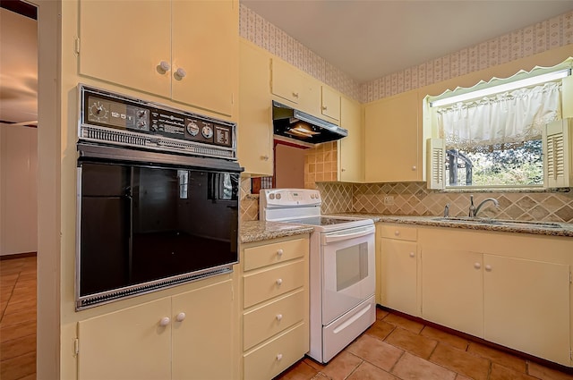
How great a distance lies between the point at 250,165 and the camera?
1.75m

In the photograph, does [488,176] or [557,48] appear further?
[488,176]

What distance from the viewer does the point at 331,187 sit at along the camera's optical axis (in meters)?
2.93

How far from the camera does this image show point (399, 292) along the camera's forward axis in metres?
2.33

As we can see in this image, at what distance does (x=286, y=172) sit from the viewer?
2.50 meters

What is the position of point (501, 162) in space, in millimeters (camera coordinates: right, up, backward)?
(2048, 264, -2361)

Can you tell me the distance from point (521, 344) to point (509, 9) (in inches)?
97.5

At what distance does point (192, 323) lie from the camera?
3.68 feet

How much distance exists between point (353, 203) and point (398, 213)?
58 centimetres

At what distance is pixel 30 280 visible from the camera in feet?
10.8

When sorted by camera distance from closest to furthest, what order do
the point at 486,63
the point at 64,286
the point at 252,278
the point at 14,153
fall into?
the point at 64,286 < the point at 252,278 < the point at 486,63 < the point at 14,153

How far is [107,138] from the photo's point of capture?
91 centimetres

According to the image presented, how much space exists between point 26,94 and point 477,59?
5502mm

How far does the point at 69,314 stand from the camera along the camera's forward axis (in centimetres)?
82

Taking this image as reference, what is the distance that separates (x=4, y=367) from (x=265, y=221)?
6.51 feet

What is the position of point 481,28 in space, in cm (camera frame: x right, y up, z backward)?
(167, 139, -212)

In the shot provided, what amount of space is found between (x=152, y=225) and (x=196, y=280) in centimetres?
33

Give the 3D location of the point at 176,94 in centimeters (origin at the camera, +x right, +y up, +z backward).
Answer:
(-49, 43, -111)

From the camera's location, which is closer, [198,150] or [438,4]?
[198,150]

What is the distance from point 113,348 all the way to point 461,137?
122 inches

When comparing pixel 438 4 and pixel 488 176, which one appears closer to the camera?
pixel 438 4

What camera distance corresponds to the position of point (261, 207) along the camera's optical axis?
2.10 metres

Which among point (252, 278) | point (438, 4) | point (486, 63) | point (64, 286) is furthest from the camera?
point (486, 63)
